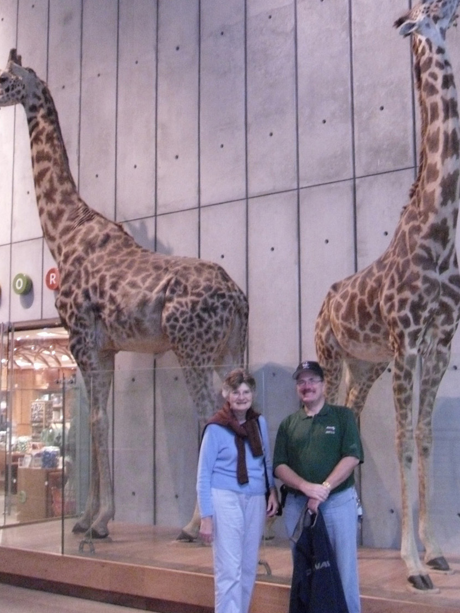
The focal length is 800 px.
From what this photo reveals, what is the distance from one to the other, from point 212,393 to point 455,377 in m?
1.58

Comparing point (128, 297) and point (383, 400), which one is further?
point (128, 297)

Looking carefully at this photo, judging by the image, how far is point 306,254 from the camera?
20.7 ft

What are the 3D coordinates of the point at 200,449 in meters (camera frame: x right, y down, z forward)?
(-0.15, 0.76, 4.23)

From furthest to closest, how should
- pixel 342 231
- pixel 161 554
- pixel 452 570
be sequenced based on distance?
pixel 342 231
pixel 161 554
pixel 452 570

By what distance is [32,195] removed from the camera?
843 cm

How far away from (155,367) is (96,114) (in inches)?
108

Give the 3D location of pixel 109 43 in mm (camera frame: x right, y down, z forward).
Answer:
(-1182, -2577, 7952)

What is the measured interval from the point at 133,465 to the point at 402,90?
3.37m

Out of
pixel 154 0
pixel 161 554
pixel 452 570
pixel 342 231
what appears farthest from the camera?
pixel 154 0

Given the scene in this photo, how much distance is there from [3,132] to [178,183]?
2744 millimetres

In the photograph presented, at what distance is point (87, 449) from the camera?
5.60m

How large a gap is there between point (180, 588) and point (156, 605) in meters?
0.32

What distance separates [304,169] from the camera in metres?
6.43

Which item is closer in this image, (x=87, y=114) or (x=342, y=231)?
(x=342, y=231)

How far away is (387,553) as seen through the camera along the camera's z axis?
4785mm

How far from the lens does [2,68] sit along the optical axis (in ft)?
29.9

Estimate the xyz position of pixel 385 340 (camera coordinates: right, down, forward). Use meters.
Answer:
(0.91, 0.20, 4.66)

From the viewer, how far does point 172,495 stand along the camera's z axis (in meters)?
5.26

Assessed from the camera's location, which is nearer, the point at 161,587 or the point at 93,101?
the point at 161,587

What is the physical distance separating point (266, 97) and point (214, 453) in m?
3.68

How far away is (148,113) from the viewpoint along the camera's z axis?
753 cm

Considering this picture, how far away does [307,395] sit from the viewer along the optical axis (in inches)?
157
